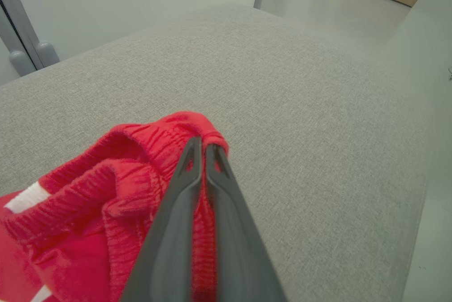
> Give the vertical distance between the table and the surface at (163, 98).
It's 0.0 cm up.
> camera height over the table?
It's 19.0 cm up.
